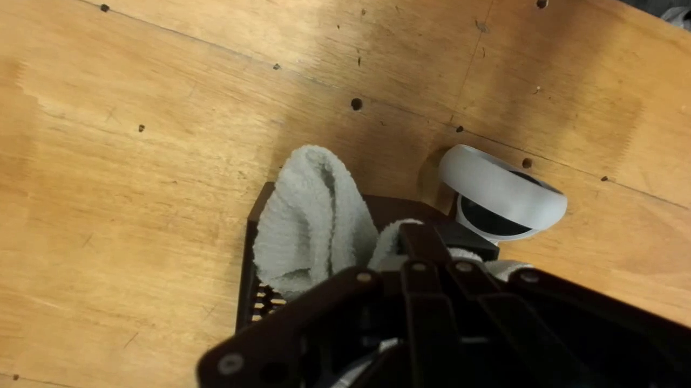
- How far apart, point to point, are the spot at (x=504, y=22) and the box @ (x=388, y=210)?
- The real-world distance between the spot at (x=504, y=22) and the box @ (x=388, y=210) is approximately 7.2 in.
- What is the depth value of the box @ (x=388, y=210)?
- The camera is separated from the box @ (x=388, y=210) by 11.4 in.
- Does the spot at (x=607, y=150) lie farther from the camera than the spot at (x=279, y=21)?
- yes
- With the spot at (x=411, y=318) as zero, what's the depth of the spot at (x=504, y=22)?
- The camera's distance to the spot at (x=504, y=22) is greater than its distance to the spot at (x=411, y=318) by 9.0 in.
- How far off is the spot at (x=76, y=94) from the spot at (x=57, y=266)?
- A straight line from the spot at (x=57, y=266) to the spot at (x=76, y=94) would be 5.3 in long.
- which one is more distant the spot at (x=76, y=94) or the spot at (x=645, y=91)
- Between the spot at (x=76, y=94) and the spot at (x=645, y=91), the more distant from the lens is the spot at (x=645, y=91).
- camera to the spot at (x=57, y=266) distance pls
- The scene depth at the spot at (x=57, y=266) is 12.3 in.
